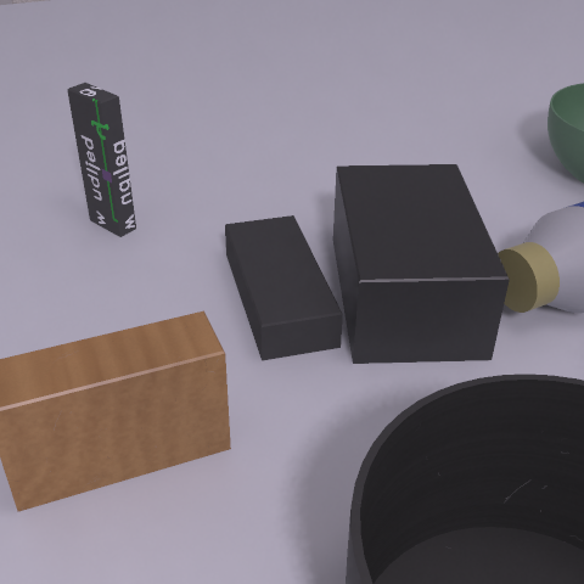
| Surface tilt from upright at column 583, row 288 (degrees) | 1 |
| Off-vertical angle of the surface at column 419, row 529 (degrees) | 2 |
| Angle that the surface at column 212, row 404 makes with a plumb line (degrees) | 0 |
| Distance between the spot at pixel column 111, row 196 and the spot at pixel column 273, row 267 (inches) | 4 |
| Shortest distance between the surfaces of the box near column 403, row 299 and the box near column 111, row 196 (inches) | 4 |
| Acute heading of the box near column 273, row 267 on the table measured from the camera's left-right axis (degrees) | 75 |
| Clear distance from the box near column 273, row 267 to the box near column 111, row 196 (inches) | 2 |
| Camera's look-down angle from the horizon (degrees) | 37 |
